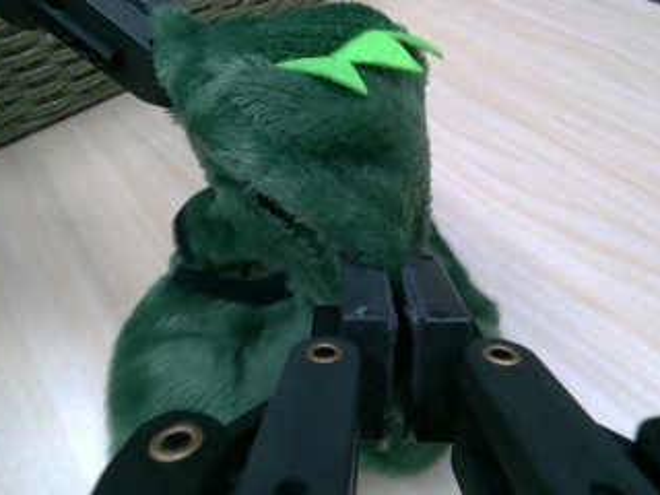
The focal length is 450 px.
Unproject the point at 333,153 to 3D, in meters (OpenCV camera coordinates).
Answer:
(0.001, -0.019, 0.090)

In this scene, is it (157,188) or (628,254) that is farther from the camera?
(157,188)

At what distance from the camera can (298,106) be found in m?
0.09

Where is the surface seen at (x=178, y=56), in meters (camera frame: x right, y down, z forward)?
(-0.032, -0.040, 0.095)

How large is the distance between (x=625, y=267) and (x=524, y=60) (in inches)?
7.11

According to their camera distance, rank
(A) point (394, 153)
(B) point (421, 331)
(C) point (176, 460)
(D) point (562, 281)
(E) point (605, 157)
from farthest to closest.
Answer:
(E) point (605, 157) > (D) point (562, 281) > (A) point (394, 153) > (B) point (421, 331) > (C) point (176, 460)

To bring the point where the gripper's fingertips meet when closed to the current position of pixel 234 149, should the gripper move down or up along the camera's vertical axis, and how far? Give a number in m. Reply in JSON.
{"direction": "up", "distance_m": 0.026}

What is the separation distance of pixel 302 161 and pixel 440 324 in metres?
0.04

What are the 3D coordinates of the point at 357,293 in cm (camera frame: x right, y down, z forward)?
(0.5, 0.9, 8.3)

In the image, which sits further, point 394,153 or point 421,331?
point 394,153

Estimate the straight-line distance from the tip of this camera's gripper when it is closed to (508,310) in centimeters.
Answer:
12.2

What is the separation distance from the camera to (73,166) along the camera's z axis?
0.29 meters

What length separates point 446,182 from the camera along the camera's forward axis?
258 millimetres

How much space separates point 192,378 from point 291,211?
0.377 ft

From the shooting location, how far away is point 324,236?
0.318ft

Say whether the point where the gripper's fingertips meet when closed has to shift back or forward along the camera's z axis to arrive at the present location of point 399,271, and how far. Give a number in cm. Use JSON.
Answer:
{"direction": "back", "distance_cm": 1.8}

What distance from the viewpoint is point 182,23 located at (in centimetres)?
9.9

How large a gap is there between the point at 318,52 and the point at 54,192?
25.1 cm

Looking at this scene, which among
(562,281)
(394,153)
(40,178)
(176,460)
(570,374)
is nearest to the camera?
(176,460)

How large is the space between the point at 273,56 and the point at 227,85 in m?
0.01

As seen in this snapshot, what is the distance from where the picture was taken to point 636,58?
0.31 meters

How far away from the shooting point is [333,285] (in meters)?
0.11

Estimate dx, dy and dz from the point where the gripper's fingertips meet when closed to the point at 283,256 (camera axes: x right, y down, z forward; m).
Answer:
(-0.023, -0.004, 0.000)

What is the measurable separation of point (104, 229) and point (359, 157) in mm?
214

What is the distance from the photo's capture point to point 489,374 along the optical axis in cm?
6.3

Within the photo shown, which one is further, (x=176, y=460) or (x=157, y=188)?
(x=157, y=188)

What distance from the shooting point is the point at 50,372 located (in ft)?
0.69
